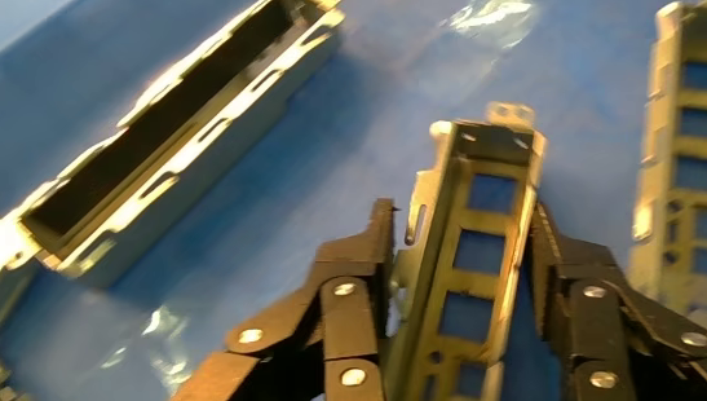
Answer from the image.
Query: Which is closer to the camera if you compare the point at <415, 21> and the crate @ <191, 139>? Answer in JSON.
Result: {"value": "crate @ <191, 139>"}
Query: How far is the point at <294, 324> from me, looking through this camera? In cm, please. Round it. Answer in JSON.
Result: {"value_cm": 10}
Query: The point at <294, 324> is how far from the crate @ <191, 139>? In cm, please. Round it. Answer in JSON.
Result: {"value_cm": 13}
Query: Estimate depth: the point at <94, 36>. In cm, please. Round it. Answer in JSON.
Result: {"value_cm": 28}
Query: Does the point at <474, 260> sit beyond the 30 cm mark from the camera? Answer in JSON.
Result: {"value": false}
